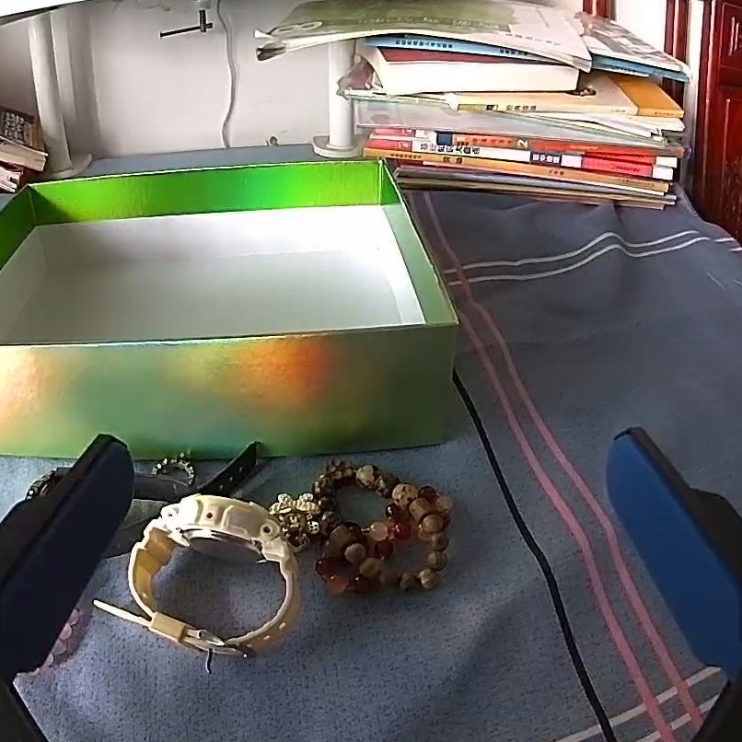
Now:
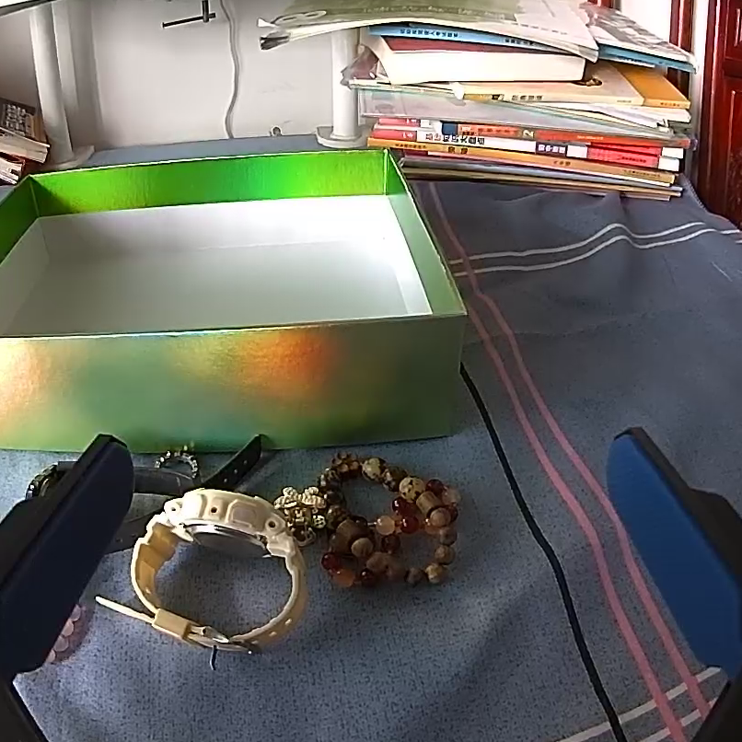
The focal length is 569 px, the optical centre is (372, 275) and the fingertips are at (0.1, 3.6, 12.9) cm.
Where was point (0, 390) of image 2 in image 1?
out of view
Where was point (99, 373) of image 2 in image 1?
[97, 381]
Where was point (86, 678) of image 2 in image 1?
[83, 680]
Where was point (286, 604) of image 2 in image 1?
[280, 608]
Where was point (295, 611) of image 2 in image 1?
[289, 616]
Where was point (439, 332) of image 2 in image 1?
[432, 341]
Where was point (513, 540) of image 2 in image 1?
[504, 547]
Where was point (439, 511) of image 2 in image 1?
[431, 517]
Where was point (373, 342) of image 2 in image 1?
[366, 351]
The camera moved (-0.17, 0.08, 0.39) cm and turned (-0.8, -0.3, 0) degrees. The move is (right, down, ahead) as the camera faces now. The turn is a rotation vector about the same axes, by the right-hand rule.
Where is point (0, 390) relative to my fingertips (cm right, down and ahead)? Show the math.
Match in image 1: out of view, so can't triangulate
Depth by eye: about 21.6 cm
Right of the camera: about -17.1 cm
Down from the camera: about 5.3 cm
From the fingertips = (right, down, depth) - fingertips = (-17.1, 5.3, 21.6) - (0.1, 3.6, 12.9) = (-17.2, 1.7, 8.7) cm
Between the fingers? no
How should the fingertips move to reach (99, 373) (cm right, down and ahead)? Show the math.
Match in image 1: (97, 381)
Lens distortion: too large to triangulate
Depth by eye: about 21.7 cm
Right of the camera: about -11.5 cm
Down from the camera: about 4.1 cm
From the fingertips = (right, down, depth) - fingertips = (-11.5, 4.1, 21.7) - (0.1, 3.6, 12.9) = (-11.6, 0.5, 8.8) cm
Between the fingers? no
